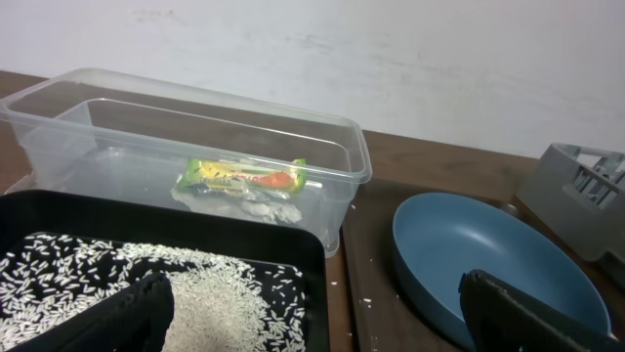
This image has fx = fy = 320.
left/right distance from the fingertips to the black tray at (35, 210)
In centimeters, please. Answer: left by 23.9 centimeters
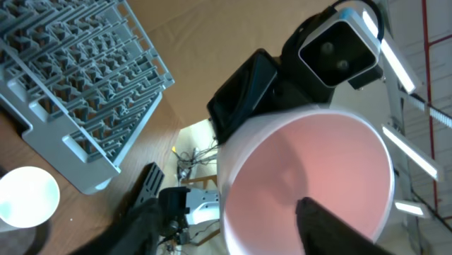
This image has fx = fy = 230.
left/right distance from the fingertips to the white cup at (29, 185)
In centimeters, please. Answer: left by 26.0 centimeters
